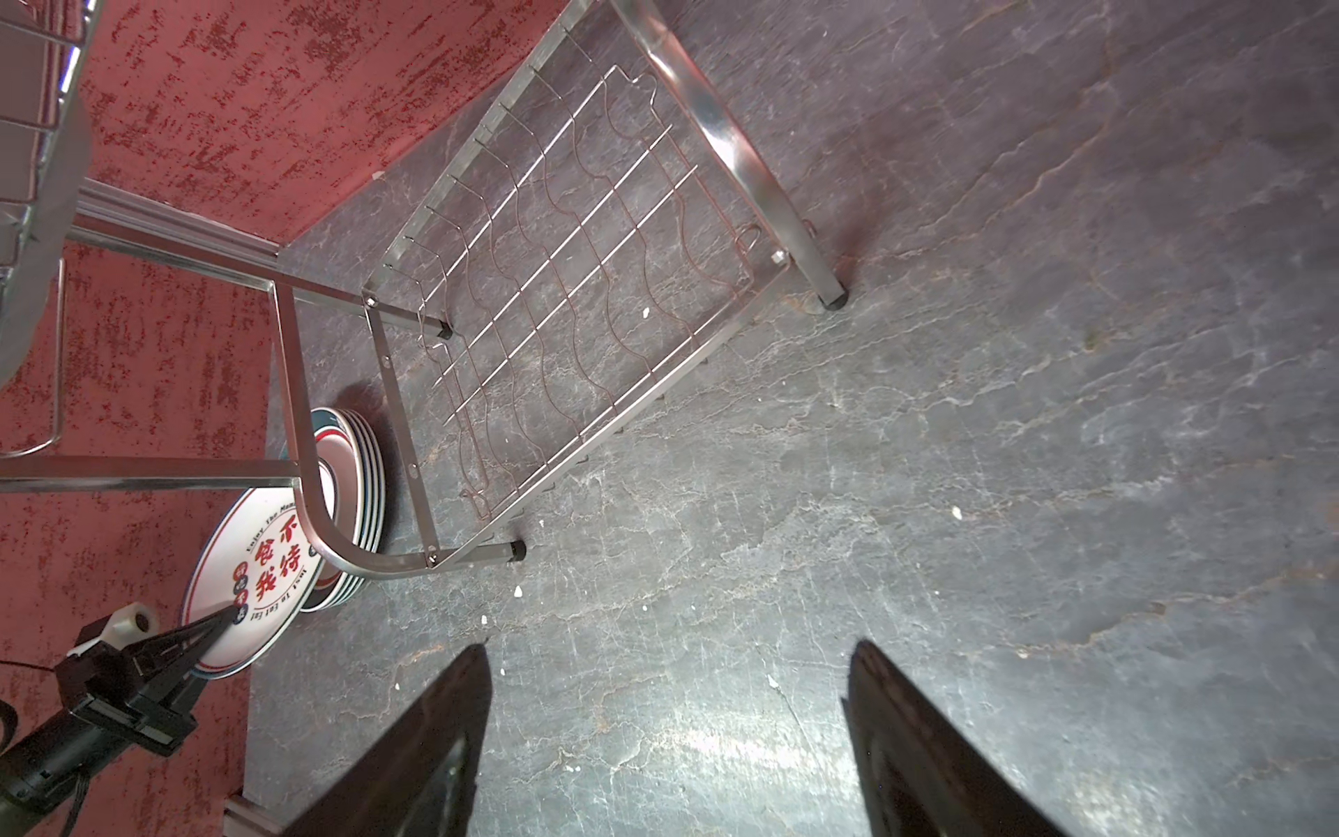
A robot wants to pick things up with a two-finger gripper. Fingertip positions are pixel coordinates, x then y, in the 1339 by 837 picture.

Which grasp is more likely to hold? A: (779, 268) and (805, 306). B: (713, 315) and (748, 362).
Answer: B

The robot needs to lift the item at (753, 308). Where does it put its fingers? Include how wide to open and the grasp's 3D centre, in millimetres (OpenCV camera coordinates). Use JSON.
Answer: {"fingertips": [[718, 321], [739, 359]], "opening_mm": 30, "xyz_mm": [46, -44, 316]}

